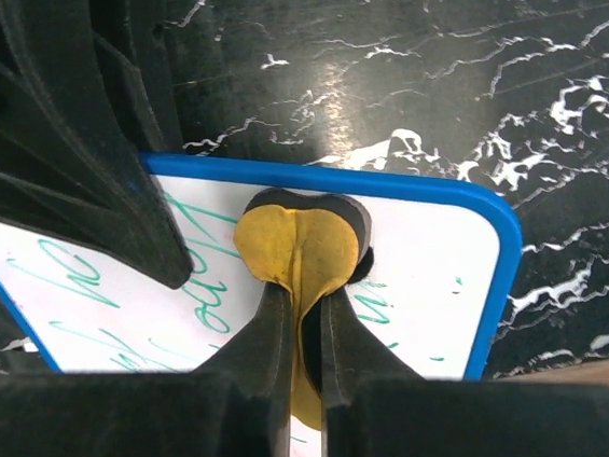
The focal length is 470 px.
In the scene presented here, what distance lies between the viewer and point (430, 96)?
30.1 cm

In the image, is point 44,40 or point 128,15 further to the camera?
point 128,15

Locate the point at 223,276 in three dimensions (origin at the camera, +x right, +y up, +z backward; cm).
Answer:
(-2.9, -1.7, -16.7)

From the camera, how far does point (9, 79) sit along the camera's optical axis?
11.7 cm

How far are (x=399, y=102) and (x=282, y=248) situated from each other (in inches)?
8.18

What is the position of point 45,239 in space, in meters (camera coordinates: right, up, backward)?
(-0.099, -0.004, -0.180)

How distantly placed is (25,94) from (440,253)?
12.0cm

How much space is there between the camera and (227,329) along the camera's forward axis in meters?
0.188

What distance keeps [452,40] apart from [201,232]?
0.737 feet

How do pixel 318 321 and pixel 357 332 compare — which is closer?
pixel 357 332

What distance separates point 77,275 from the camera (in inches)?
7.50

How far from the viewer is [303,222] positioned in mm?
122

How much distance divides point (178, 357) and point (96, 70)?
0.448ft

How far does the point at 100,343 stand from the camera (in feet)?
0.724

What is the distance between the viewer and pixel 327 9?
0.283 metres

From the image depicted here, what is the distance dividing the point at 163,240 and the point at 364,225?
6.7cm

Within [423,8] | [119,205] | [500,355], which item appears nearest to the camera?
[119,205]

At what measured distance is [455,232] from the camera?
129mm

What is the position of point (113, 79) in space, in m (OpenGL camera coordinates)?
(-0.052, 0.041, -0.128)

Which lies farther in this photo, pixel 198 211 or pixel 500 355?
pixel 500 355

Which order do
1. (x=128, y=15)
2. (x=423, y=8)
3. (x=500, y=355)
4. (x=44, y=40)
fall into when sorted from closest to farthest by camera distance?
(x=44, y=40) → (x=128, y=15) → (x=423, y=8) → (x=500, y=355)

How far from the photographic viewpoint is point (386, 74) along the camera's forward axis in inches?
11.64

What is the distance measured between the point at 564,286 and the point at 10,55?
361mm
